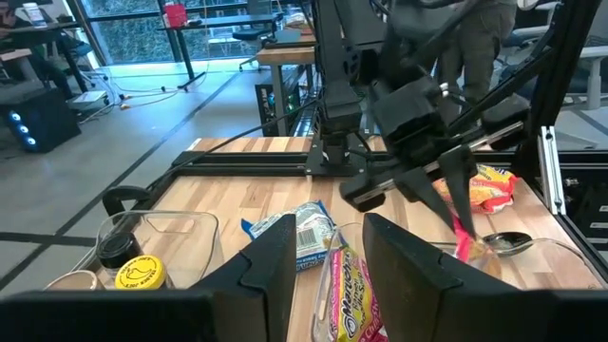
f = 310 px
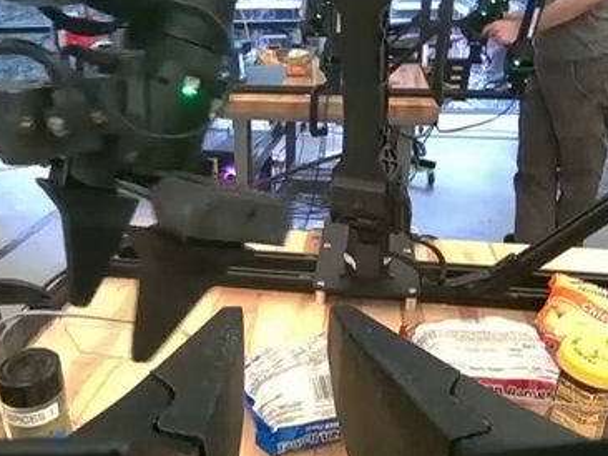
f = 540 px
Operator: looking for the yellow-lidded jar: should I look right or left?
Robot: right
